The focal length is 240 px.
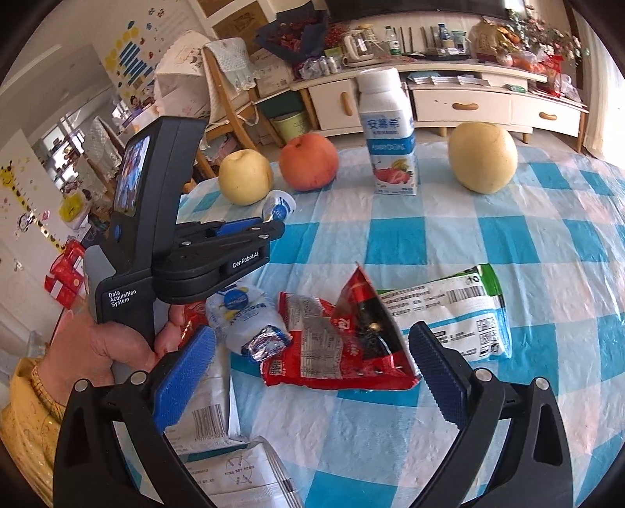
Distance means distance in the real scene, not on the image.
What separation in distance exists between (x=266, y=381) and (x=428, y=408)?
118 mm

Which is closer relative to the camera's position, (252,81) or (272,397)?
(272,397)

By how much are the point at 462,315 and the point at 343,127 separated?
1.364 meters

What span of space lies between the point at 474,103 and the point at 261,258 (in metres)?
1.341

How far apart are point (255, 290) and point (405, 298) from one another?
5.02 inches

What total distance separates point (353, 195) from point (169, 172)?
212mm

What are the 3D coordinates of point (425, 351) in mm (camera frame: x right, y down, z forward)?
(47, 40, 90)

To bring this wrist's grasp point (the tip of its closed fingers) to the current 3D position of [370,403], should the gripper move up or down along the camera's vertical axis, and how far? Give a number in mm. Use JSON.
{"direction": "down", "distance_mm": 60}

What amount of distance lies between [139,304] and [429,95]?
1.346 metres

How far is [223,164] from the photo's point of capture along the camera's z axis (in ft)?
0.987

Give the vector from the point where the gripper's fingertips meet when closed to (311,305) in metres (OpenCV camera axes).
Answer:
(-0.003, -0.002, 0.045)

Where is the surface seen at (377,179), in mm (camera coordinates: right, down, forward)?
(69, -87, 246)

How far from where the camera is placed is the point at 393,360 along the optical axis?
0.120 m

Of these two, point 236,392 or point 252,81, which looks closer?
point 236,392

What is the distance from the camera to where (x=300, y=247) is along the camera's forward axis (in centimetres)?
25.0

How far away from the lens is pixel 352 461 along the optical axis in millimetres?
113

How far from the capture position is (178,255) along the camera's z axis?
121 millimetres

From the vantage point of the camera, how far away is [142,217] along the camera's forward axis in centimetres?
9.7

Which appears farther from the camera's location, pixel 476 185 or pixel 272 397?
pixel 476 185

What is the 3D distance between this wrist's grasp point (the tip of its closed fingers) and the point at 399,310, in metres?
0.058

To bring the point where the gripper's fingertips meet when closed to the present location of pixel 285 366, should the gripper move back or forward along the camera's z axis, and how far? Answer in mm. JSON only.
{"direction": "forward", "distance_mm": 35}

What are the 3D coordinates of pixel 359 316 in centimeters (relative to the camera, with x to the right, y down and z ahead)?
(2.6, 3.4, 13.7)

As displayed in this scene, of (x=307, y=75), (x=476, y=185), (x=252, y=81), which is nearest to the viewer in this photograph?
(x=476, y=185)

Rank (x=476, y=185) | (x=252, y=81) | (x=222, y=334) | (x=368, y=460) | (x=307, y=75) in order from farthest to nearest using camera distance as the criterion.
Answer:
(x=252, y=81) → (x=307, y=75) → (x=476, y=185) → (x=222, y=334) → (x=368, y=460)

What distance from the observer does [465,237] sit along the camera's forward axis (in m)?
0.187

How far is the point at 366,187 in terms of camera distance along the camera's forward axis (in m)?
0.277

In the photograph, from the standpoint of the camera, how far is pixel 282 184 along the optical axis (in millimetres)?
345
